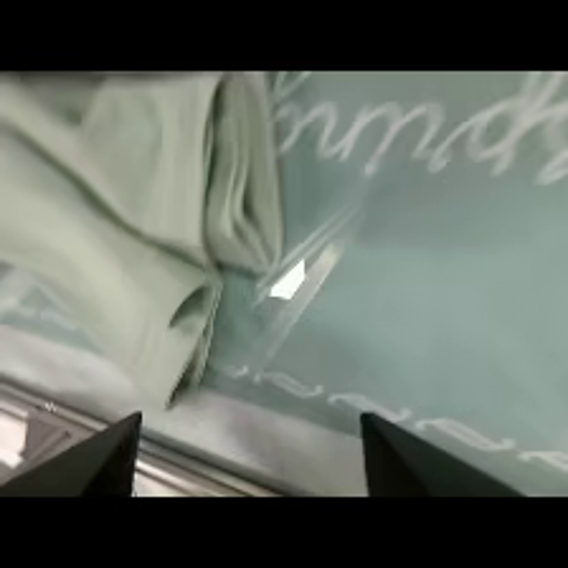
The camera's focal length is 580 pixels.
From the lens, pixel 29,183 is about 25cm away.
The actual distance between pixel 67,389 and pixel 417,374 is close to 23cm.
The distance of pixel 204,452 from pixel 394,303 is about 16cm.
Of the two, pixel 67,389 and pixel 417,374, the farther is pixel 67,389.
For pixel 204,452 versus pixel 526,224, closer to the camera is pixel 526,224.
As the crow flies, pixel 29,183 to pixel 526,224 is 20cm.
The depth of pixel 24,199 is 26cm.
